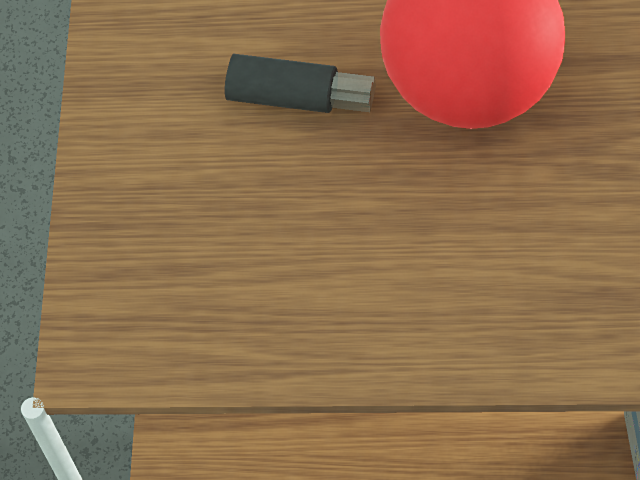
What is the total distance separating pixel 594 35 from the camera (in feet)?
2.840

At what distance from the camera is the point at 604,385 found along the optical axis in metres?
0.801

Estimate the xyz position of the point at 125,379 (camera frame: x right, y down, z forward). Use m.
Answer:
(-0.069, 0.050, 0.820)

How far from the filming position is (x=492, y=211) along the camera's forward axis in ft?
2.743

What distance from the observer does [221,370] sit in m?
0.818

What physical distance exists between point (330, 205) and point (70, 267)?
0.321 feet

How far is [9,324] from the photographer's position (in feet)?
4.850

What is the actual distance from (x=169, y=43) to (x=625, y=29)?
17.4 cm

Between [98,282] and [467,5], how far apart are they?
16.8 centimetres

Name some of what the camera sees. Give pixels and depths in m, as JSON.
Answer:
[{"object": "plug", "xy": [296, 85], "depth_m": 0.852}]

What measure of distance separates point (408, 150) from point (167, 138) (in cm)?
9.1

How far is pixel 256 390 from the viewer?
81.3cm

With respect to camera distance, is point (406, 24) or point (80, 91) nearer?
point (406, 24)

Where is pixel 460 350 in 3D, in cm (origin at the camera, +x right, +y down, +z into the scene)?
(5.0, 3.9, 81.2)

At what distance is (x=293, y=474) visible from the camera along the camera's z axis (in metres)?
1.000

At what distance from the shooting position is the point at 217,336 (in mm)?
824

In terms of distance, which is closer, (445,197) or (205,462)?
(445,197)

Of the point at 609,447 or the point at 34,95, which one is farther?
the point at 34,95
